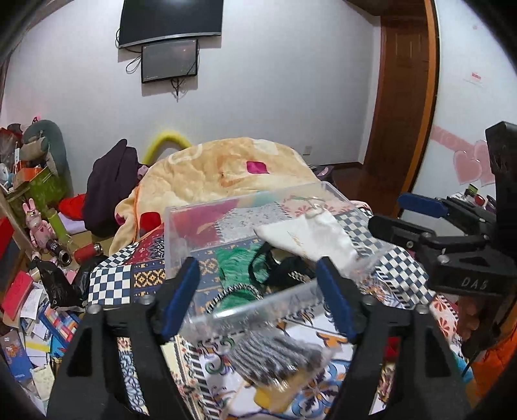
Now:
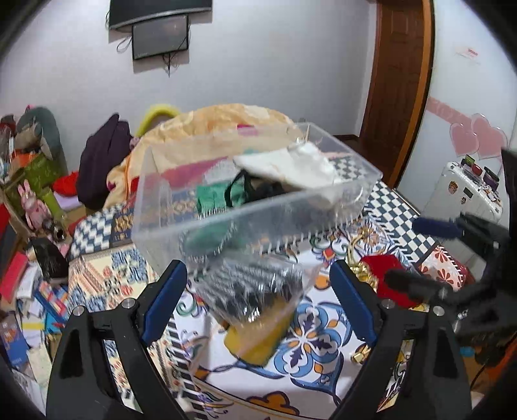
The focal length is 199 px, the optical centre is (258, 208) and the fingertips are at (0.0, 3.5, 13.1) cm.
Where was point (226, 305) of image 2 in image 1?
[260, 377]
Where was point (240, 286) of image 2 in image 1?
[271, 363]
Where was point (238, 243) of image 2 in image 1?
[261, 315]
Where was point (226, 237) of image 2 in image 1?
[253, 313]
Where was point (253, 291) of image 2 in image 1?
[282, 368]
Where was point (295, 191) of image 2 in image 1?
[315, 269]
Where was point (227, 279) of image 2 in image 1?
[259, 355]
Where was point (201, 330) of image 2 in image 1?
[229, 385]
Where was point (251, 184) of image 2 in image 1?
[273, 258]
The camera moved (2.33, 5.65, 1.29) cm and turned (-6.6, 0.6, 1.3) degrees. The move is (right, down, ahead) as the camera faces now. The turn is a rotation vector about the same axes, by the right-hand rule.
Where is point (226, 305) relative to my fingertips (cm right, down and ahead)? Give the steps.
In image 1: (260, 377)
Lens distortion: too large to triangulate
Depth ≈ 11.6 cm
Right of the camera ≈ -2.0 cm
Down from the camera ≈ 6.2 cm
Offset = (right, down, depth) - fingertips = (-2.0, 6.2, 11.6) - (0.0, 3.5, 13.1) = (-2.0, 2.7, -1.5) cm
Would the fingertips close on that exact spot? no
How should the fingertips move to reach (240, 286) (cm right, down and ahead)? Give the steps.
In image 1: (271, 363)
Lens distortion: too large to triangulate
Depth ≈ 12.3 cm
Right of the camera ≈ -1.2 cm
Down from the camera ≈ 5.1 cm
Offset = (right, down, depth) - fingertips = (-1.2, 5.1, 12.3) - (0.0, 3.5, 13.1) = (-1.2, 1.6, -0.8) cm
Would the fingertips close on that exact spot? maybe
